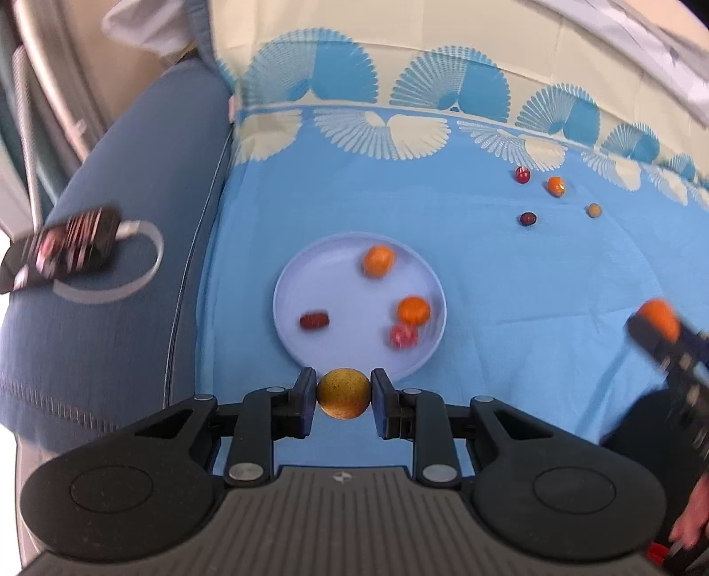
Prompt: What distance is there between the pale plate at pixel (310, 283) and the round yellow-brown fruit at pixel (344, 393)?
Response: 0.28m

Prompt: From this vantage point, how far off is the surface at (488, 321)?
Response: 0.39m

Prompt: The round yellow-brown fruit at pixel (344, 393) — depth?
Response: 0.13m

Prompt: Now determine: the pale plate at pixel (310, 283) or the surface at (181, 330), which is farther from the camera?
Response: the pale plate at pixel (310, 283)

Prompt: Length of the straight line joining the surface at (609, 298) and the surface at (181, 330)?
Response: 0.61m

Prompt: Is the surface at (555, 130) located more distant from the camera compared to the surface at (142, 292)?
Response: yes

